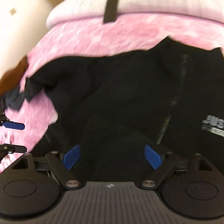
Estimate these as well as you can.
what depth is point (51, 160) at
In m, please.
0.08 m.
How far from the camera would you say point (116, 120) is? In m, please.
0.24 m.
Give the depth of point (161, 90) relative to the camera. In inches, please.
9 in.
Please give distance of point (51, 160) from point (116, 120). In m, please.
0.17 m.
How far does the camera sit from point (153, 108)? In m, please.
0.23 m.
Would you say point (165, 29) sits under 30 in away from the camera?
Yes.
